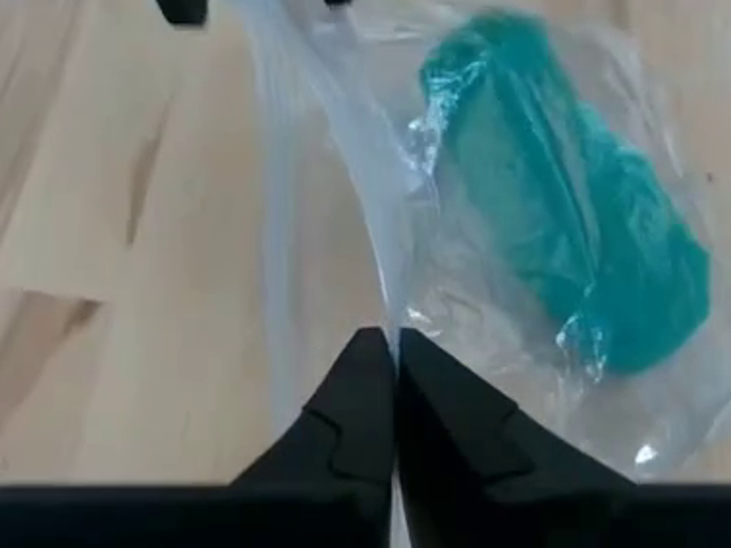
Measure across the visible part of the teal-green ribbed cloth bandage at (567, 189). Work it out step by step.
Physical size ≈ 5.4 cm
Opposite edges: (495, 240), (627, 147)
Apparent size = sqrt((627 - 495)^2 + (240 - 147)^2) = 161 px
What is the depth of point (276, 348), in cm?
20.3
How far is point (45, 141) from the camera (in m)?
0.23
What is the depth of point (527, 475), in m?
0.06
